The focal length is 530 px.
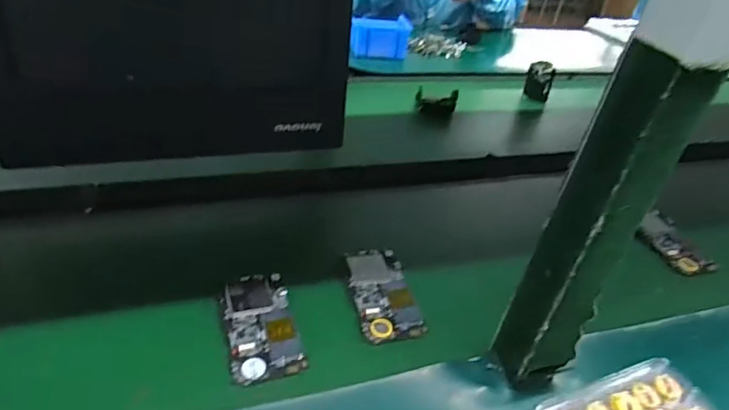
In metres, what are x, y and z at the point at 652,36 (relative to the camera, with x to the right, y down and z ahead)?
(0.162, -0.094, 0.296)

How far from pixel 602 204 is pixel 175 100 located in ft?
1.46

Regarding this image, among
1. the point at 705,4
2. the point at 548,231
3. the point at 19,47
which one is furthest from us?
the point at 19,47

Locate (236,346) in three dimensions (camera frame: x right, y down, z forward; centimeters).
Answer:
(-11.5, 12.6, 47.2)

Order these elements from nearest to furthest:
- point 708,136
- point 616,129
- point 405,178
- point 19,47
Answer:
point 616,129 → point 19,47 → point 405,178 → point 708,136

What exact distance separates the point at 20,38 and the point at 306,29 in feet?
0.90

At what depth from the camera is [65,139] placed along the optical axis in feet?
1.76

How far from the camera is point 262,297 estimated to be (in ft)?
1.72

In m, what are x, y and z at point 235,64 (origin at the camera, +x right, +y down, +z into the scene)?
(-0.144, -0.157, 0.588)

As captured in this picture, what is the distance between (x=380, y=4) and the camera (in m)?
1.37

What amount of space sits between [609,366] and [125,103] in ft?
1.82

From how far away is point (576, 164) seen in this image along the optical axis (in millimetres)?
361

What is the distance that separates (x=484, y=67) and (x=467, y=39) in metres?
0.21

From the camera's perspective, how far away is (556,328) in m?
0.41

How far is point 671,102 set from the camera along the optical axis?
0.974 feet

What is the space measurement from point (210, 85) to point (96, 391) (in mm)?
332

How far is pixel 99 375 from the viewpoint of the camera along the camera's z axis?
41.5cm

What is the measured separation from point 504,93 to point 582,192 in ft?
2.52

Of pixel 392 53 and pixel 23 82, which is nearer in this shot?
pixel 23 82

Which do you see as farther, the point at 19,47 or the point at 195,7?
the point at 195,7

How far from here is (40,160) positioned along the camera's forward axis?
54.3 centimetres

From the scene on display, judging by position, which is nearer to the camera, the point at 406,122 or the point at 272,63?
the point at 272,63

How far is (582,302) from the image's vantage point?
399 mm
